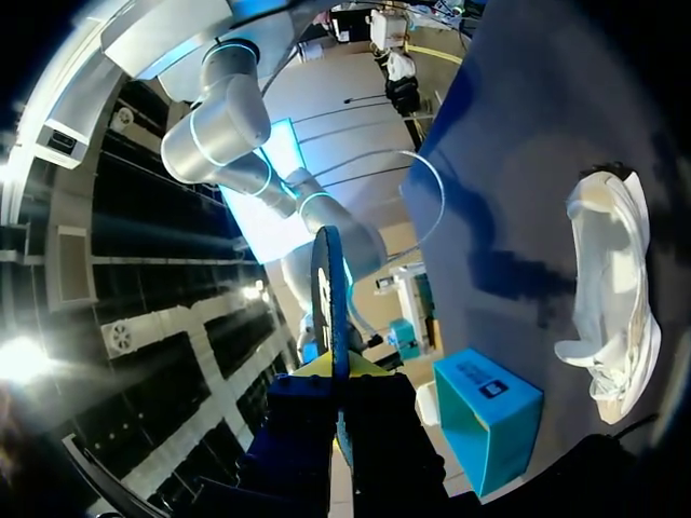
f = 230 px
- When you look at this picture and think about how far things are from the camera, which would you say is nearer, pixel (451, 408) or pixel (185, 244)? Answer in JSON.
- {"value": "pixel (451, 408)"}
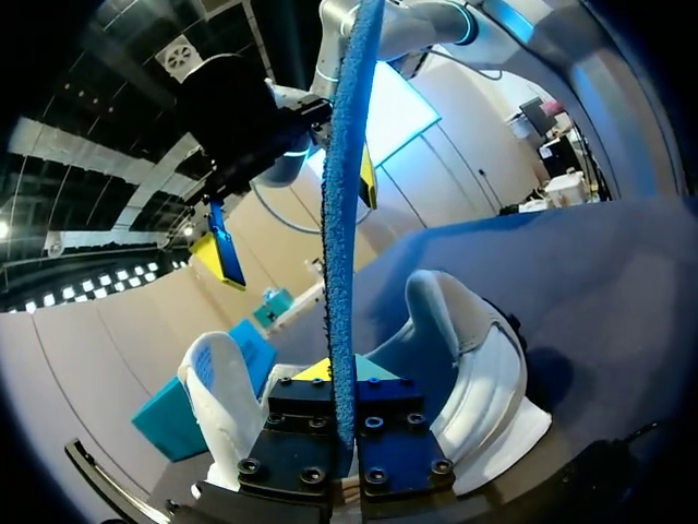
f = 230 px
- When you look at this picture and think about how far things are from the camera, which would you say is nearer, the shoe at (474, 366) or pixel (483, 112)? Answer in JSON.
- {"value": "shoe at (474, 366)"}
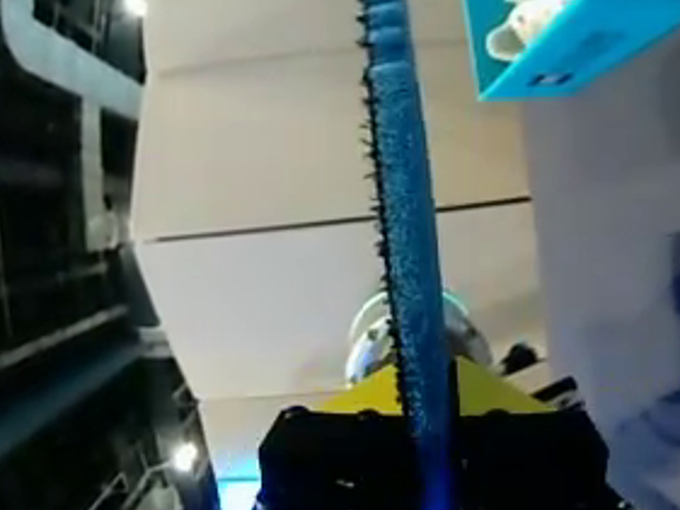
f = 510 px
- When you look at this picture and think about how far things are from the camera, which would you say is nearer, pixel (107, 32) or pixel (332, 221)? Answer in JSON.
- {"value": "pixel (332, 221)"}
